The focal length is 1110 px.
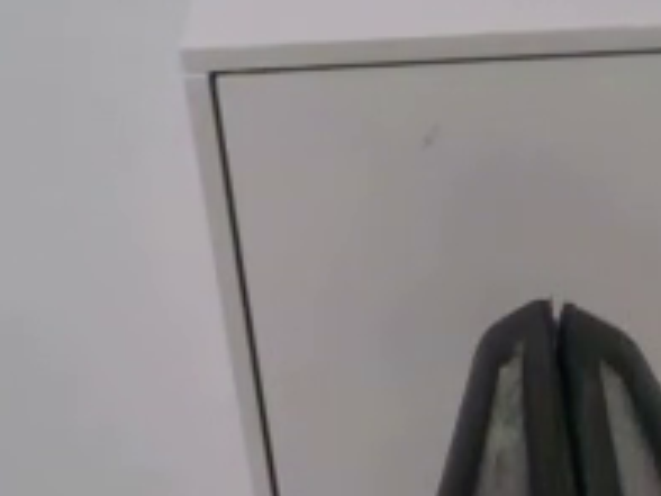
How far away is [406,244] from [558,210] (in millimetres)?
68

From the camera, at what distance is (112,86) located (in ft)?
2.48

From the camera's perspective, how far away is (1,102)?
76.3cm

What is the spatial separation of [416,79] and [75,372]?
0.52 metres

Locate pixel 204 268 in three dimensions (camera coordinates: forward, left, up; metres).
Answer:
(0.833, 0.090, -0.016)

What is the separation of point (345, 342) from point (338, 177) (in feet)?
0.28

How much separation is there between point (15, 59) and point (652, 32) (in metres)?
0.45

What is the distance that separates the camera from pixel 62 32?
73.9 cm

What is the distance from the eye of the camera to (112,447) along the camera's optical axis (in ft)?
3.04

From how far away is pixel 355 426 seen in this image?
546 mm

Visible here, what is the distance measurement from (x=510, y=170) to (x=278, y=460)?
7.43 inches

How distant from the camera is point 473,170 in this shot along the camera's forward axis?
18.62 inches

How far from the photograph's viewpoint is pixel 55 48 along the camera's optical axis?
746 mm

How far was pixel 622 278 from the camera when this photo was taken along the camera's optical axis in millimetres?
509

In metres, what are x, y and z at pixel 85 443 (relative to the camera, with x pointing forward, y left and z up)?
(0.924, 0.197, -0.161)

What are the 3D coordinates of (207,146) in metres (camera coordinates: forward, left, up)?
(0.452, 0.046, 0.038)

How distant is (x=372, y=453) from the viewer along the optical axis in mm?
558
